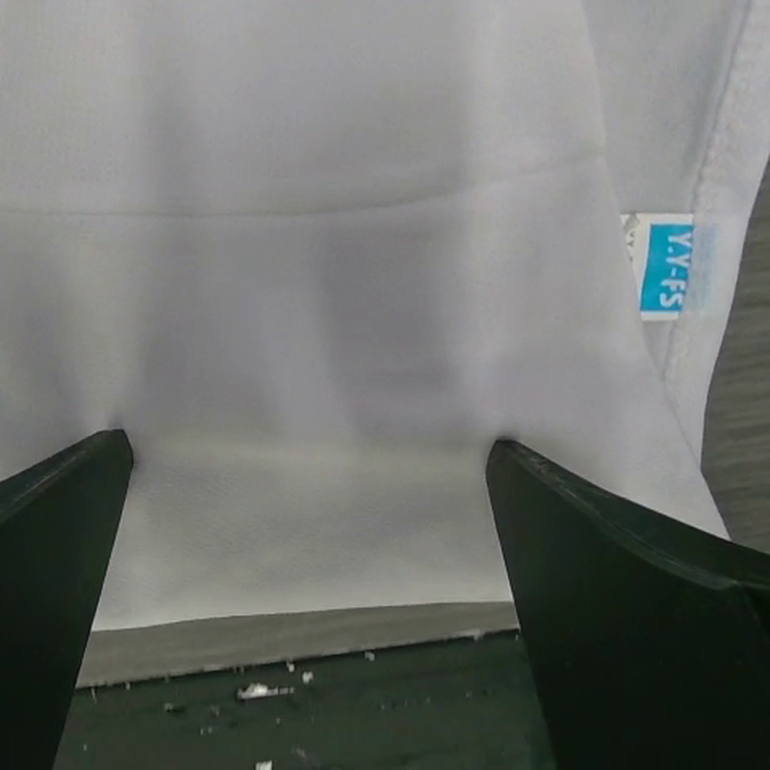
Length of the blue label? A rough figure will do.
It's 0.02 meters long.
Measure the blue label seen at [671, 248] to the white cloth seen at [299, 243], straight line. A rough figure will do.
Best guess: 0.09 meters.
Depth estimate for the white cloth seen at [299, 243], please. A rough figure will do.
0.14 meters from the camera.
